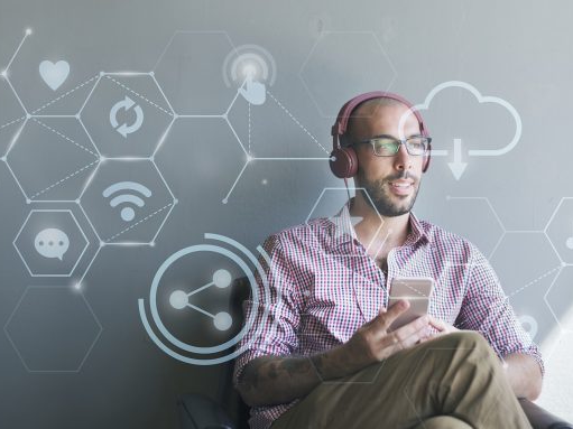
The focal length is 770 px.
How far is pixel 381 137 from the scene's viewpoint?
1.41 metres

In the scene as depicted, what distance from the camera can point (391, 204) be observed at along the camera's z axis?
1466 mm

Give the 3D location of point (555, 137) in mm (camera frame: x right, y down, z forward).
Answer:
(487, -140, 1391)

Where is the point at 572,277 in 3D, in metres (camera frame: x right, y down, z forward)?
(0.52, 0.11, 1.39)

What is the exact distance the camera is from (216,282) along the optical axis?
1.44m

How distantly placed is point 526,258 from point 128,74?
80 centimetres

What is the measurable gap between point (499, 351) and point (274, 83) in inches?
25.7

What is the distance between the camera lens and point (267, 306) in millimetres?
1444

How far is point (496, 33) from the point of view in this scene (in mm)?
1394

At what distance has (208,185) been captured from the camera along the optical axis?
4.63 ft

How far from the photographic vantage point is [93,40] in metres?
1.37

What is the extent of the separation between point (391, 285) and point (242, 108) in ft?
1.37

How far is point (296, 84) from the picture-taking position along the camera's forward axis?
1.40 m

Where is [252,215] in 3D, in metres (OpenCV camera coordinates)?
(-0.06, 0.00, 1.42)

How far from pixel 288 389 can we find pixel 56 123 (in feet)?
2.07

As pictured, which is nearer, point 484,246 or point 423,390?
point 423,390

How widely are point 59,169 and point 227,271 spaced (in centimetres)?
36

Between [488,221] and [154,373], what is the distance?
2.27 ft

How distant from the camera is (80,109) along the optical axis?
138 centimetres
